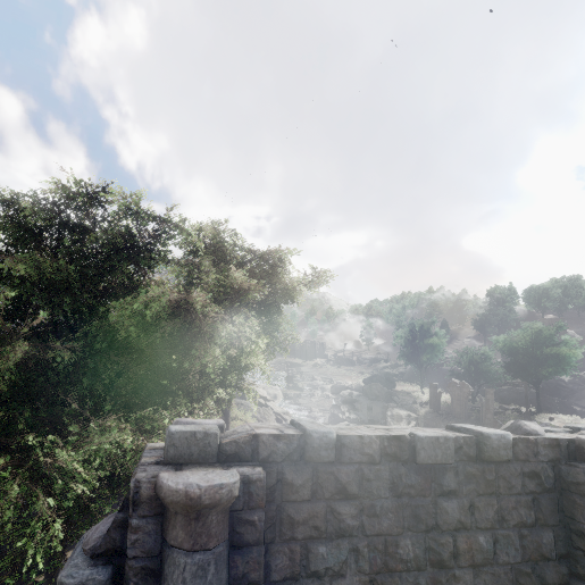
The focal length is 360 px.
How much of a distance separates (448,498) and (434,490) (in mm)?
225

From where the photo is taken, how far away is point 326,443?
163 inches

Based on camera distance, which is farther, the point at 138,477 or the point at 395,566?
the point at 395,566

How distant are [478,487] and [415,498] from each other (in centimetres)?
96

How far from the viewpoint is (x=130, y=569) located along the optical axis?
3.25 meters

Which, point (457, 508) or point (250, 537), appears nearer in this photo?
point (250, 537)

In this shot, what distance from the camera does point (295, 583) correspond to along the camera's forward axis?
3.85 metres

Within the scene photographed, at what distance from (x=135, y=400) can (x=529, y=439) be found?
317 inches

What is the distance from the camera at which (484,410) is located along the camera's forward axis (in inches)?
1653

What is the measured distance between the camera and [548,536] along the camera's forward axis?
4.69 m

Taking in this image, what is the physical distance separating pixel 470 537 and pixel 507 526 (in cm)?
58

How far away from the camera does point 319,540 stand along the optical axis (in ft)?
13.1

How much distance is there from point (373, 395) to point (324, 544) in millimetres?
51937

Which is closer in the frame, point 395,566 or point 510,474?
point 395,566

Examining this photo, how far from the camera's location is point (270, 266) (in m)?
19.3

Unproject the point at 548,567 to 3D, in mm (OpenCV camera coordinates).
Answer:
(3420, 3692, 4593)

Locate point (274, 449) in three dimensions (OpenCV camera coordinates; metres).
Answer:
(-0.21, 1.81, 4.06)

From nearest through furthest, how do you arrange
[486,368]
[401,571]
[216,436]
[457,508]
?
[216,436] → [401,571] → [457,508] → [486,368]

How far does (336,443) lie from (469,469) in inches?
75.4

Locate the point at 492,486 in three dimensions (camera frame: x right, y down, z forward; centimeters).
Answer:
(267, 261, 465)

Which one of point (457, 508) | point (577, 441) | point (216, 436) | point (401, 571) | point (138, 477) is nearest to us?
point (138, 477)

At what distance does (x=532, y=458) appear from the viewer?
16.0 ft

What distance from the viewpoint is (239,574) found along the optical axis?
137 inches
